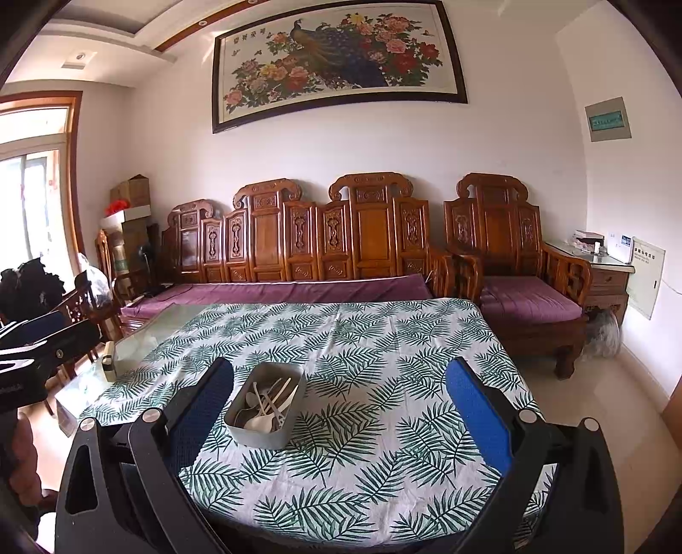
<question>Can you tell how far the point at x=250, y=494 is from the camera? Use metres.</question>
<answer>0.31 metres</answer>
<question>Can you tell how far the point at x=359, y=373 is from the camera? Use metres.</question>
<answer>0.61 metres</answer>
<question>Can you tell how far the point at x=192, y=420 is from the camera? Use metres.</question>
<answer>0.07 metres</answer>
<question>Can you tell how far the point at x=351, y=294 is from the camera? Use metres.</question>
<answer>1.37 metres</answer>
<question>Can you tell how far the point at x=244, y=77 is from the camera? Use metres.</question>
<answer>1.39 metres</answer>
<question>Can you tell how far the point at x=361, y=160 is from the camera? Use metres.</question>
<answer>1.53 metres</answer>
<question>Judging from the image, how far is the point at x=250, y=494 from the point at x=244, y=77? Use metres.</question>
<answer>2.26 metres</answer>
